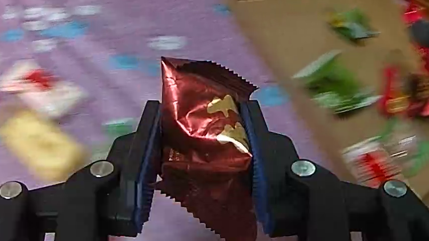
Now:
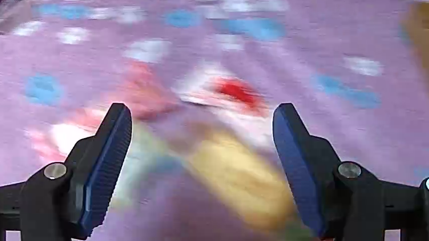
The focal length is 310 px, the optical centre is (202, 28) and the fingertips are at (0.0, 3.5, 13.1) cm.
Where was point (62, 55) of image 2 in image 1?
out of view
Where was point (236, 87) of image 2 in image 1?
[37, 75]
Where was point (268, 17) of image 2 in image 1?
[77, 20]
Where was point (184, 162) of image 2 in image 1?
out of view
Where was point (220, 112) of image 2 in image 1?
[25, 95]
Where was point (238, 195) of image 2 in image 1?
[35, 154]
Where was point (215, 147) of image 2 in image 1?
[20, 121]
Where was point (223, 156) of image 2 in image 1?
[25, 126]
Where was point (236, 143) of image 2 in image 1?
[35, 115]
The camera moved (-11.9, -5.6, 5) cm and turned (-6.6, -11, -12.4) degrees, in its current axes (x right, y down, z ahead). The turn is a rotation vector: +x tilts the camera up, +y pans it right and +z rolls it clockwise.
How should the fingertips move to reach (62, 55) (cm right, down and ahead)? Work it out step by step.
Match in image 1: out of view, so can't triangulate
Depth ≈ 22.7 cm
Right of the camera ≈ -11.1 cm
Down from the camera ≈ 2.1 cm
Offset = (right, down, depth) - fingertips = (-11.1, 2.1, 22.7) - (0.0, 3.5, 13.1) = (-11.1, -1.4, 9.6) cm
Between the fingers? no
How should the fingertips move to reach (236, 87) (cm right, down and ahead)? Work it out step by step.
Match in image 1: (37, 75)
Lens distortion: too large to triangulate
Depth ≈ 20.8 cm
Right of the camera = (x - centre x) · depth / focal length = (236 - 202) · 20.8 / 310 = 2.3 cm
Down from the camera = (y - centre y) · depth / focal length = (87 - 28) · 20.8 / 310 = 4.0 cm
Offset = (right, down, depth) - fingertips = (2.3, 4.0, 20.8) - (0.0, 3.5, 13.1) = (2.3, 0.5, 7.7) cm
Between the fingers? no
